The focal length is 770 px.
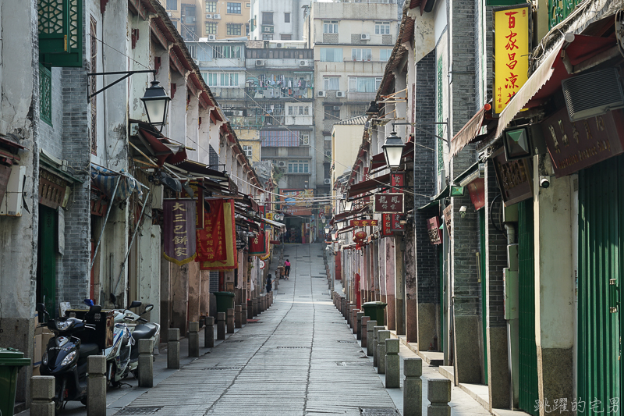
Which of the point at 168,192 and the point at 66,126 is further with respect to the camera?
the point at 168,192

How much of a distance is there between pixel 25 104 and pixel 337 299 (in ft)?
98.1

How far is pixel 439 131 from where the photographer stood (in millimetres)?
18859

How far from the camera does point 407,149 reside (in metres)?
21.9

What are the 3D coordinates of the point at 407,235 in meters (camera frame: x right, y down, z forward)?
(2.90, 0.83, 23.44)

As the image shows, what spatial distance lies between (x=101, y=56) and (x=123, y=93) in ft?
3.18

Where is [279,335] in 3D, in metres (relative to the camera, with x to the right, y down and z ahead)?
(-1.06, 4.15, 25.19)

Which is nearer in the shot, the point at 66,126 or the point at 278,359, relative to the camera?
the point at 66,126

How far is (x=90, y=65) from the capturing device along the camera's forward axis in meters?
16.0

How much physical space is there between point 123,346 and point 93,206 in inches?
157

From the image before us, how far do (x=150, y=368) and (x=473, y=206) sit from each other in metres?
6.54

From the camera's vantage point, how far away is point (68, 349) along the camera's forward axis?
36.3 ft

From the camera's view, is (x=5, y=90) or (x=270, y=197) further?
(x=270, y=197)

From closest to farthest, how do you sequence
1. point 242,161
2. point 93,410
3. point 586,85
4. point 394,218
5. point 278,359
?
1. point 586,85
2. point 93,410
3. point 278,359
4. point 394,218
5. point 242,161

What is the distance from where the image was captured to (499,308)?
1196 centimetres

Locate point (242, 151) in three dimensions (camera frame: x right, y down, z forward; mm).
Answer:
(-4126, -3365, 45625)

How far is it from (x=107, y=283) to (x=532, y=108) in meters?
11.8

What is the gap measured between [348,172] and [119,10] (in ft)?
118

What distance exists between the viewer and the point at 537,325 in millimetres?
9078

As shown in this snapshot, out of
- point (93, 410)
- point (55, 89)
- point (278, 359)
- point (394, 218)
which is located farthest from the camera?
point (394, 218)

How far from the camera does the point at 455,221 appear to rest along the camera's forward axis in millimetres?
14523

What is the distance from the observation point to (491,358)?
11.8 m

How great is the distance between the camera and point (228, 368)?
54.0ft
